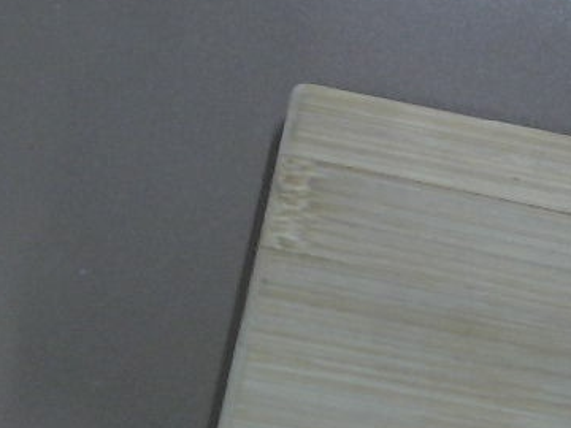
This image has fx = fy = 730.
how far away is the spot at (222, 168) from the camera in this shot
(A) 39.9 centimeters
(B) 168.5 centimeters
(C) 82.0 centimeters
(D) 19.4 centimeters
(D)
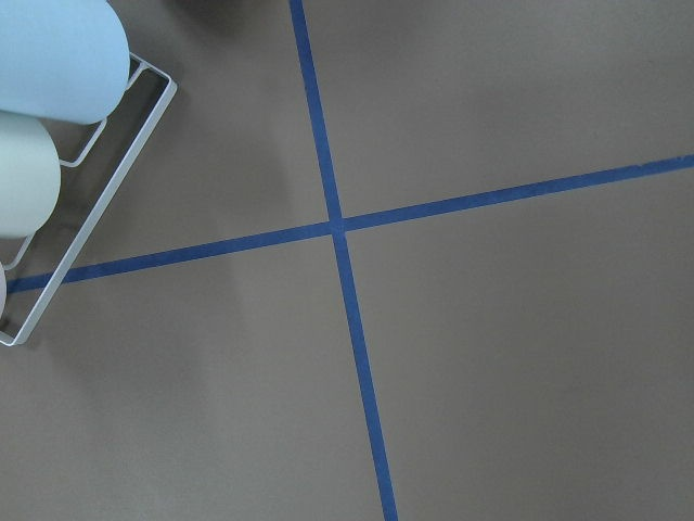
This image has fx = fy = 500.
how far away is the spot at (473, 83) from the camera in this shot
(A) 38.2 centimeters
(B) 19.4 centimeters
(A)
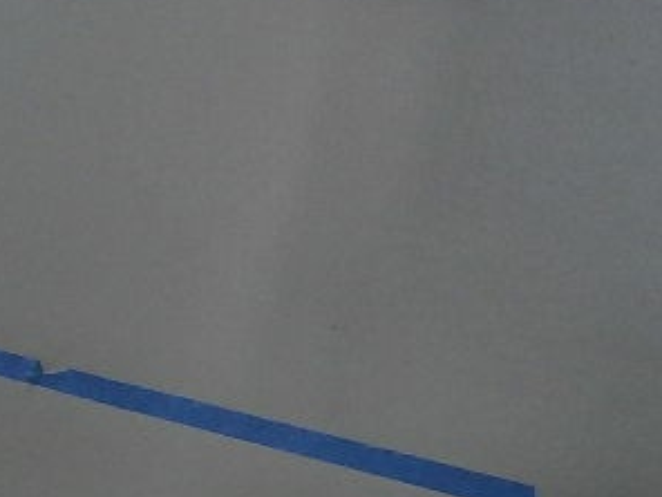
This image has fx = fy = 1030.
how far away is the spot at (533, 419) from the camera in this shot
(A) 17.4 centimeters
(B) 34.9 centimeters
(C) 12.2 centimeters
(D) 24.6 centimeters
(B)
